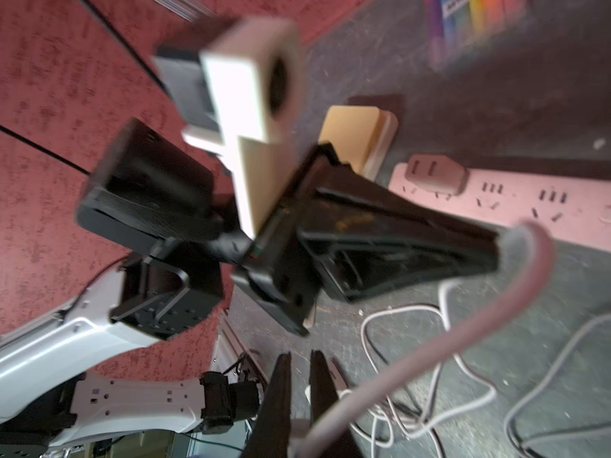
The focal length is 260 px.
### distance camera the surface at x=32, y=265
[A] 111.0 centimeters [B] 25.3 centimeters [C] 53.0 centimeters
[C]

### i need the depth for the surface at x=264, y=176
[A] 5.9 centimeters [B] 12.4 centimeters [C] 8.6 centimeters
[B]

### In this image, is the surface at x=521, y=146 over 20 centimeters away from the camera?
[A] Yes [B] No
[A]

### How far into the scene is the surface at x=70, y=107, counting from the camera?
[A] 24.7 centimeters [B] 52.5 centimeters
[B]

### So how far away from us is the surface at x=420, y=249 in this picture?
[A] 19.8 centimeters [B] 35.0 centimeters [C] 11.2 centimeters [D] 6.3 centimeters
[C]

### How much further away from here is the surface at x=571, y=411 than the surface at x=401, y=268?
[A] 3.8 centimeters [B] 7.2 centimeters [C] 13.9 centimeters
[B]

